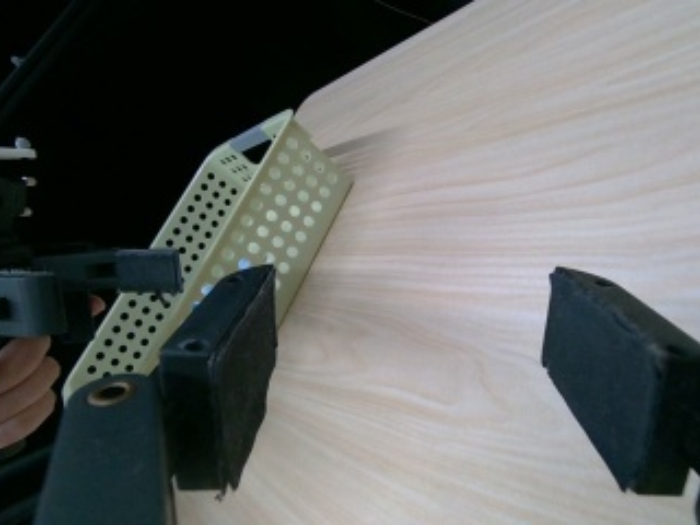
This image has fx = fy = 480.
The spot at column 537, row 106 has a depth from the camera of 29.4 cm.
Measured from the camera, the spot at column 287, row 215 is 38.9 cm away.
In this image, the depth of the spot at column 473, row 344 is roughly 23.3 cm.
